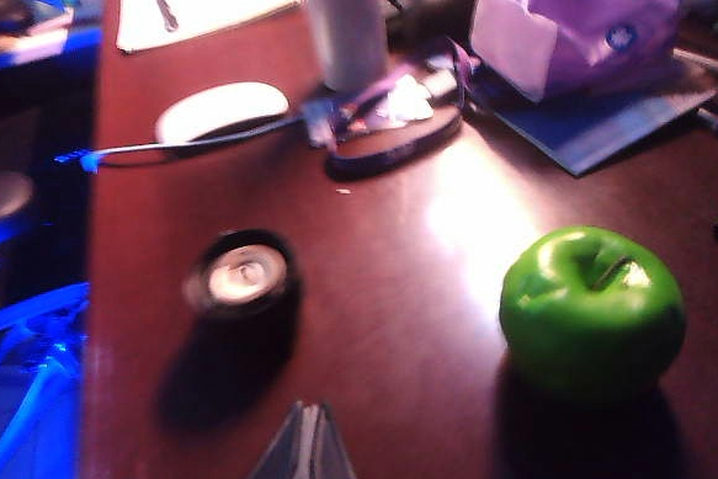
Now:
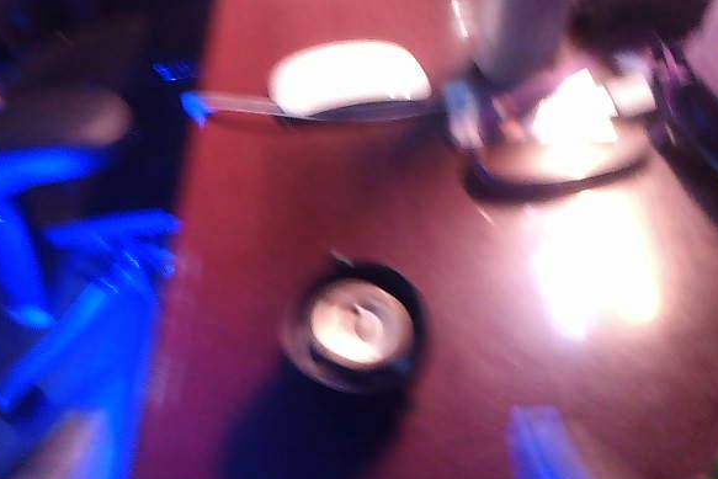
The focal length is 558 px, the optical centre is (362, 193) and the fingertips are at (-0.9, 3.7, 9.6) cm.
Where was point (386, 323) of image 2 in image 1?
[265, 266]
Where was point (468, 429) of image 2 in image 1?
[344, 337]
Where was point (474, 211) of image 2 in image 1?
[335, 190]
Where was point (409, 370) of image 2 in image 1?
[286, 293]
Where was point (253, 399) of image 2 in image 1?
[175, 360]
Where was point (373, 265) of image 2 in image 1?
[251, 230]
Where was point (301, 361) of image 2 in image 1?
[205, 311]
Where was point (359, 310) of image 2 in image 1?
[244, 264]
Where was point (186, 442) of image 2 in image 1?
[127, 398]
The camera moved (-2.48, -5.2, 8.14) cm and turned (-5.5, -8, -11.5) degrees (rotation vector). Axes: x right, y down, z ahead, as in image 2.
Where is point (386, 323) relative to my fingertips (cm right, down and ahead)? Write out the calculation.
Same point in image 1: (265, 266)
Lens distortion: small
Without the rotation = (265, 266) rotated by (5.5, 8, 11.5) degrees = (337, 199)
Disparity in y = 199 - 323 = -124 px
Pixels from centre = 199 - 193 = 6 px
Depth = (focal length × move down - pixels from centre × move ahead) / disparity = (558 × (-5.2) - 6 × 8.14) / (-124) = (-2901.6 - 48.84) / (-124) = -2950.44 / (-124) = 23.8 cm
Right of the camera = (x - centre x) × depth / focal length = (386 - 362) × 23.8 / 558 = 1.0 cm
Down from the camera = (y - centre y) × depth / focal length = (323 - 193) × 23.8 / 558 = 5.5 cm
Offset = (right, down, depth) - fingertips = (1.0, 5.5, 23.8) - (-0.9, 3.7, 9.6) = (1.9, 1.8, 14.2) cm
Is that point where the fingertips would close? no
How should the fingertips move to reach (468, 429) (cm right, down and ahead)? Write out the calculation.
Same point in image 1: (344, 337)
Lens distortion: small
Without the rotation = (344, 337) rotated by (5.5, 8, 11.5) degrees = (399, 283)
Disparity in y = 283 - 429 = -146 px
Pixels from centre = 283 - 193 = 90 px
Depth = (focal length × move down - pixels from centre × move ahead) / disparity = (558 × (-5.2) - 90 × 8.14) / (-146) = (-2901.6 - 732.6) / (-146) = -3634.2 / (-146) = 24.9 cm
Right of the camera = (x - centre x) × depth / focal length = (468 - 362) × 24.9 / 558 = 4.7 cm
Down from the camera = (y - centre y) × depth / focal length = (429 - 193) × 24.9 / 558 = 10.5 cm
Offset = (right, down, depth) - fingertips = (4.7, 10.5, 24.9) - (-0.9, 3.7, 9.6) = (5.6, 6.8, 15.3) cm
Is that point where the fingertips would close? no
